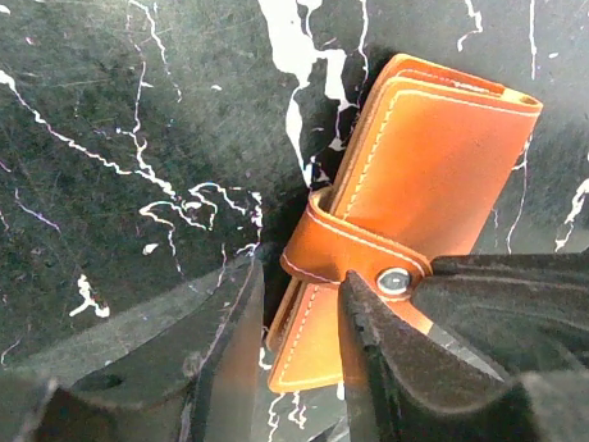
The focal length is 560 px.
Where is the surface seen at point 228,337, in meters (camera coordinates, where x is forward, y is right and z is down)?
(0.093, -0.011, 0.019)

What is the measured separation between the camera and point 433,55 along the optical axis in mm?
159

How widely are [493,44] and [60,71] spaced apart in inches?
5.02

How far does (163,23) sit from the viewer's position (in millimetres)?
113

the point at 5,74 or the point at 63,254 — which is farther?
the point at 63,254

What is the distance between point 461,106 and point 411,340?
0.08m

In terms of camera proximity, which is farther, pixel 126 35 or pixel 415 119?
pixel 415 119

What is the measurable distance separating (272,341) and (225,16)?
0.10 m

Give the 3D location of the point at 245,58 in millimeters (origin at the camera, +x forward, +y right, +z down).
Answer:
(128, -11, -38)

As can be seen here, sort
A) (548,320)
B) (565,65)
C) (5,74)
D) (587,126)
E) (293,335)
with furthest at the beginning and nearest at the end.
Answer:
(587,126)
(565,65)
(293,335)
(548,320)
(5,74)

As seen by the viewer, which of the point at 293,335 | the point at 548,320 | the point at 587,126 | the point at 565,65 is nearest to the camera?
the point at 548,320

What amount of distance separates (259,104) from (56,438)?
10.9cm

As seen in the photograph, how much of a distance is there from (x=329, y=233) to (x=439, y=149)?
0.128 ft

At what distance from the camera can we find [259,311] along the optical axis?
14.1 centimetres

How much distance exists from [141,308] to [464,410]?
121 millimetres

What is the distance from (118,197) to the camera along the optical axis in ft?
0.42

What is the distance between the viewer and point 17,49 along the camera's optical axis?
10.2 centimetres

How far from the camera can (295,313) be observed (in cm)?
16.3

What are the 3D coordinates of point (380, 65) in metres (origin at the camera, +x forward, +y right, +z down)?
(0.150, 0.024, -0.043)

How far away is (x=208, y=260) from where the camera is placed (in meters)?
0.15

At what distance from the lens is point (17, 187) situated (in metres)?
0.12

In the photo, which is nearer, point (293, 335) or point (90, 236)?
point (90, 236)

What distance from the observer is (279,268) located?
0.566 ft
